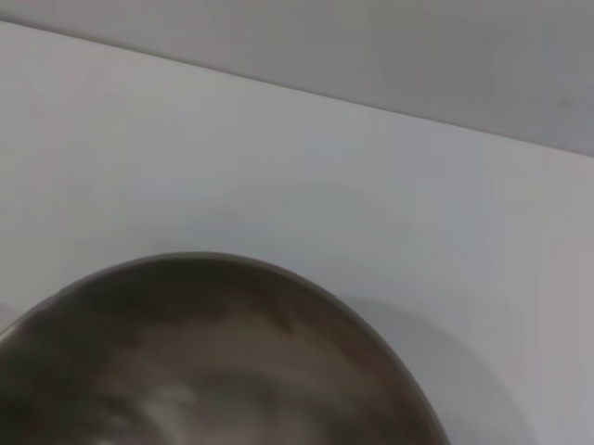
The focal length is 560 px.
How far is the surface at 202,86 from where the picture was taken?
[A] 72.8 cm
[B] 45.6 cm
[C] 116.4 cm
B
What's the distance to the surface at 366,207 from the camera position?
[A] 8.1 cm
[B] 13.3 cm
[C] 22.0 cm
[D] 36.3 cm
D
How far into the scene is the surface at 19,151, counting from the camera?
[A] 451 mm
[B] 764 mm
A
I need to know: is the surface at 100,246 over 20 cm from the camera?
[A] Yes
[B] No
A
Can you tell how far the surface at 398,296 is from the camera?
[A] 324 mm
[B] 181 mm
A
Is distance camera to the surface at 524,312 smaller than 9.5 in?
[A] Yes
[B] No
B
